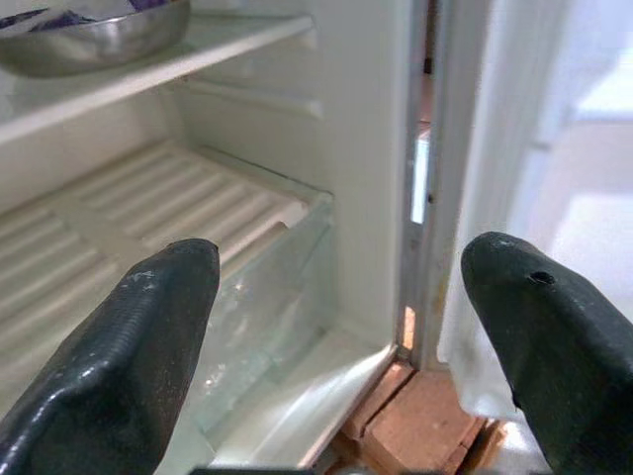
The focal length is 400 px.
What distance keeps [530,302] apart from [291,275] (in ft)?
1.205

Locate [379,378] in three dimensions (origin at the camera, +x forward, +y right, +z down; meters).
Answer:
(0.582, 0.086, 0.203)

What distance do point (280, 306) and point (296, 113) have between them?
0.205 meters

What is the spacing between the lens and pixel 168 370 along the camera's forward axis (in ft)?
0.233

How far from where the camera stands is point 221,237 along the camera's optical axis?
385mm

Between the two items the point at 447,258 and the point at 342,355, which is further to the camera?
the point at 342,355

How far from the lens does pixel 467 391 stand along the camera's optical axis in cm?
42.1

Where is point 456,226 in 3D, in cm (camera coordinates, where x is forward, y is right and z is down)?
(36.4, 12.4, -1.0)

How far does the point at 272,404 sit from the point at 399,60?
1.325ft

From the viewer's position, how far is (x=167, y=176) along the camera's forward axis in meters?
0.483

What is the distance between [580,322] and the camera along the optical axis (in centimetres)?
6.3

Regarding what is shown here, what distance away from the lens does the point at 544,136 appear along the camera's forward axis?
0.787ft

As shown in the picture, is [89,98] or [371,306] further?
[371,306]

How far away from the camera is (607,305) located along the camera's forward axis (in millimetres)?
66

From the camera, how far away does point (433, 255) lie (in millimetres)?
411

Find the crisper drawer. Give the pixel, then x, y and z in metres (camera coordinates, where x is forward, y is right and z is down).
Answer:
[257,308], at (0.410, -0.063, 0.072)

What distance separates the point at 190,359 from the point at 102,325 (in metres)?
0.026

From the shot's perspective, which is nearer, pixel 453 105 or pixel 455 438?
pixel 453 105
